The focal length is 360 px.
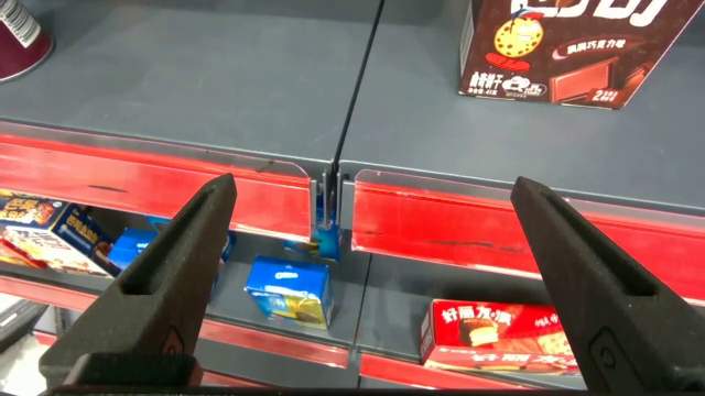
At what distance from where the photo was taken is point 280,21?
26.8 cm

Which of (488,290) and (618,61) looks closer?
(618,61)

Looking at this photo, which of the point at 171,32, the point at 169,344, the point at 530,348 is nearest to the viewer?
the point at 169,344

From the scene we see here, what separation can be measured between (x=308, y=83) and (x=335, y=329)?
1.388 feet

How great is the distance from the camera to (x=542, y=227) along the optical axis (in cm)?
10.4

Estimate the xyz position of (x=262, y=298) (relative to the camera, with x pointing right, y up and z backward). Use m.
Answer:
(-0.117, -0.136, -0.479)

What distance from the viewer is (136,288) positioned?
0.252ft

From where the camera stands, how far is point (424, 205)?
18.0 centimetres

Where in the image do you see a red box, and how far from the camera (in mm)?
(496, 336), 424 mm

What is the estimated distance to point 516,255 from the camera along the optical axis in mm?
184

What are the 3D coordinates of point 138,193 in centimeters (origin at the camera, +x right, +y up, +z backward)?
(-12.7, 0.2, -21.4)

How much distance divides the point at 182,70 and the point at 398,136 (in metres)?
0.153

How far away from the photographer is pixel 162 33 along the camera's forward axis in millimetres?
264

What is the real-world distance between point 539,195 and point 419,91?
126 millimetres

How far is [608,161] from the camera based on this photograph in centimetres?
18.2

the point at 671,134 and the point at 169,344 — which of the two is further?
the point at 671,134

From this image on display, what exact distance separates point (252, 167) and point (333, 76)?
8.2 cm

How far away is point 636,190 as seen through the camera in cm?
17.1
